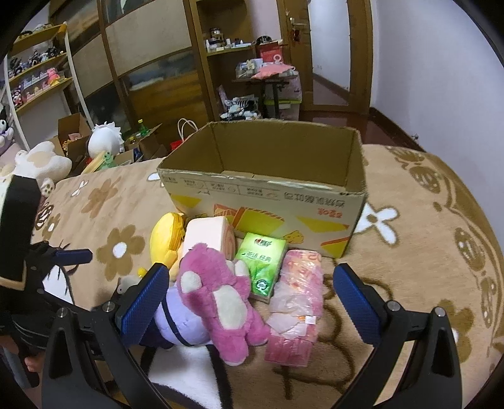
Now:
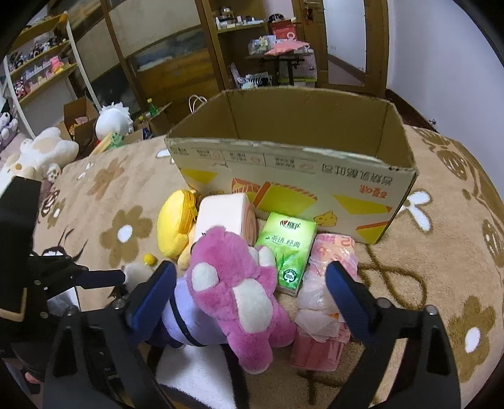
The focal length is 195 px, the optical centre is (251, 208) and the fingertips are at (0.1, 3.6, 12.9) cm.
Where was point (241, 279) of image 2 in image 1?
[220, 285]
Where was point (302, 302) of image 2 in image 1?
[273, 307]
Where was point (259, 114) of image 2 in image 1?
[239, 144]
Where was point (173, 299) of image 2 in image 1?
[165, 303]
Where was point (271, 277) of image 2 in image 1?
[245, 284]
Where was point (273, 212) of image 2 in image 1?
[249, 232]
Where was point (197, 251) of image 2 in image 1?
[184, 263]
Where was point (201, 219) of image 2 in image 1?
[188, 237]
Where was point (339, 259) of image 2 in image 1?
[305, 270]
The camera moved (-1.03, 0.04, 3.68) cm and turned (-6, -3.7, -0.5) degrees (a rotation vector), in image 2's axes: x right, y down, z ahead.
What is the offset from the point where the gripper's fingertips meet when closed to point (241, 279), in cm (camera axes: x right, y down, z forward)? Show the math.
In image 1: (220, 285)
Lens distortion: too large to triangulate
Depth: about 12.6 cm
Right of the camera: about -0.6 cm
Down from the camera: about 4.8 cm
Offset = (right, down, depth) - fingertips = (-0.6, 4.8, 12.6) - (0.1, 3.6, 12.9) = (-0.7, 1.2, -0.3) cm
Is that point where the fingertips would close? maybe
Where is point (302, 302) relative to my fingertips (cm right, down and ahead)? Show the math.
In image 1: (273, 307)
Lens distortion: too large to triangulate
Depth: about 14.8 cm
Right of the camera: about 4.3 cm
Down from the camera: about 8.0 cm
Offset = (right, down, depth) - fingertips = (4.3, 8.0, 14.8) - (0.1, 3.6, 12.9) = (4.2, 4.4, 1.9) cm
Is that point where the fingertips would close? no
